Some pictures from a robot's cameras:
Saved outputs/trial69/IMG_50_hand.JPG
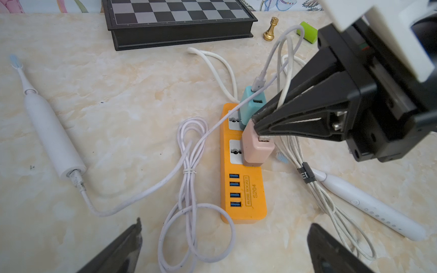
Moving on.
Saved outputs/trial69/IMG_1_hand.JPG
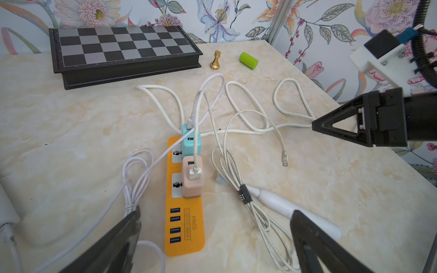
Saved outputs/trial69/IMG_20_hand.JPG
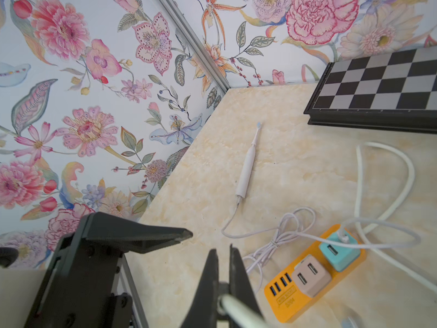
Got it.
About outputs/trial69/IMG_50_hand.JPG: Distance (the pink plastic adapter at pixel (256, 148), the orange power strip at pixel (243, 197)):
56 mm
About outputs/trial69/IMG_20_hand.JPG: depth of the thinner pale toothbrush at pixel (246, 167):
477 mm
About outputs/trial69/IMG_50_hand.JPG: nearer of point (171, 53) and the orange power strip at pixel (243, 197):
the orange power strip at pixel (243, 197)
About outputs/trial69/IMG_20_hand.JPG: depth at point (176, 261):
482 mm
